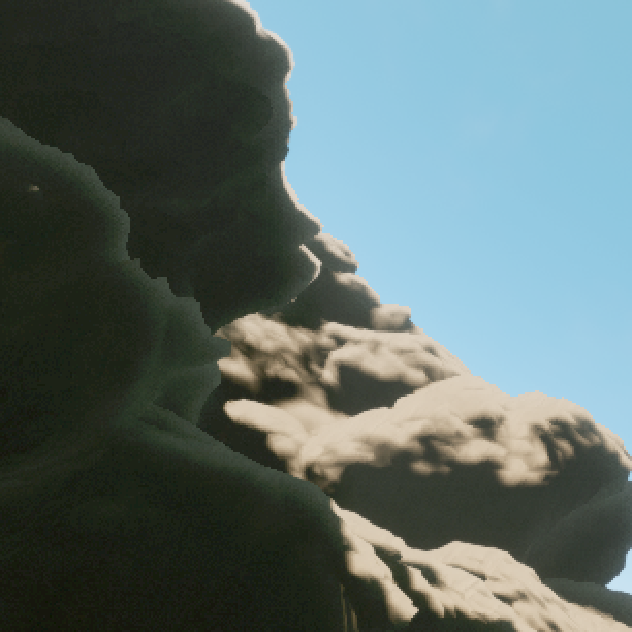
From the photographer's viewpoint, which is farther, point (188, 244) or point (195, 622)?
point (188, 244)

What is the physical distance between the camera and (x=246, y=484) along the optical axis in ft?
81.0

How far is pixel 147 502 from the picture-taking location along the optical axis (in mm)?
22729

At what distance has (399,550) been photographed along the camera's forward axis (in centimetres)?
3301

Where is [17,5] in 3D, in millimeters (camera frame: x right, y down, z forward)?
(-14591, -15326, 34577)

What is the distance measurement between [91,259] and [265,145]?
2864cm

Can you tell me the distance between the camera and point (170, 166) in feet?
138

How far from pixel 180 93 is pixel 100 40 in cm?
540

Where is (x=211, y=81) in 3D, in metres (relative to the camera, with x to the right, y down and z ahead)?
(-6.08, -14.03, 40.89)

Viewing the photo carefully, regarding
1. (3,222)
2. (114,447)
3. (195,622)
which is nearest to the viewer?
(3,222)

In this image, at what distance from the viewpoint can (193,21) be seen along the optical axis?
133 ft

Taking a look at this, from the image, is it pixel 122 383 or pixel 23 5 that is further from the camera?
pixel 23 5

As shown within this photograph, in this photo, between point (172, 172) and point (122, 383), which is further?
point (172, 172)

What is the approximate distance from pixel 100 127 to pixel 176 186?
24.8 ft

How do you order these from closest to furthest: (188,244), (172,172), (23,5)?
(23,5) → (172,172) → (188,244)

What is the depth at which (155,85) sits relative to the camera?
126 feet

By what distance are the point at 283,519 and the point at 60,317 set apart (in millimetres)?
12121

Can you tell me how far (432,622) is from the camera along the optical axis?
98.5 ft

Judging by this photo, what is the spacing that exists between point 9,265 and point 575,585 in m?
74.1

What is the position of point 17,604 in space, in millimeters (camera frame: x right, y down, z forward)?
(-8662, 8489, 19899)

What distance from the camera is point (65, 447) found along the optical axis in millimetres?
21863

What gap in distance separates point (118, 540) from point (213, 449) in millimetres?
5251

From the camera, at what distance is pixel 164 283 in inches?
986
